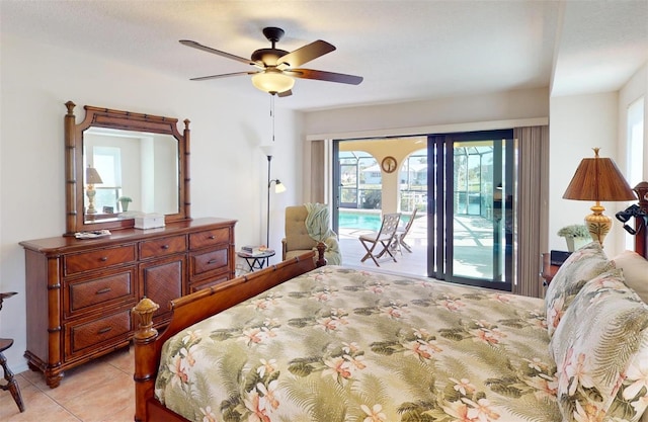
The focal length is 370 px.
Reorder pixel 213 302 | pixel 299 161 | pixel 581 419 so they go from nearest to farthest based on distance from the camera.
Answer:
pixel 581 419 → pixel 213 302 → pixel 299 161

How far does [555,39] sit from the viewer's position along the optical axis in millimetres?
2604

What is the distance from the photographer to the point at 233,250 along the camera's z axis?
3965mm

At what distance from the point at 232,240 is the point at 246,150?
132cm

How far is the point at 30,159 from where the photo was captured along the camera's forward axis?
110 inches

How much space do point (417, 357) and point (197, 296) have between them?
1.10 m

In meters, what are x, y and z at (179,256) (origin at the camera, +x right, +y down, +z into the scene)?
(-1.32, 0.42, 3.38)

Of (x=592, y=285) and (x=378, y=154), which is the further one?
(x=378, y=154)

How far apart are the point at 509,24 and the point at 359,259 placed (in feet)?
14.8

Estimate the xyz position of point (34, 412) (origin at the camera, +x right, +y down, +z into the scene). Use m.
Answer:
(-1.79, 1.25, 2.29)

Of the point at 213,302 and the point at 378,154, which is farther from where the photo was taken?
the point at 378,154

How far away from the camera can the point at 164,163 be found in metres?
3.74

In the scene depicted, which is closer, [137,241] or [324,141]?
[137,241]

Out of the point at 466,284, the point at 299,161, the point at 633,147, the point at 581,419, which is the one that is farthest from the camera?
the point at 299,161

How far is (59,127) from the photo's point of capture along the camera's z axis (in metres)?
2.93

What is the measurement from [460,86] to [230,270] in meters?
3.17

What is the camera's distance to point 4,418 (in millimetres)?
2221

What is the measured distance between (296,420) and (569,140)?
352 cm

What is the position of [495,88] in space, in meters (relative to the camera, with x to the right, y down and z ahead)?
(1.90, -1.36, 4.09)

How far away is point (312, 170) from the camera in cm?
563

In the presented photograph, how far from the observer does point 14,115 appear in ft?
8.82

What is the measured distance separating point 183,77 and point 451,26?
2.60 metres

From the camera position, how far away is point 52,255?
2488 mm
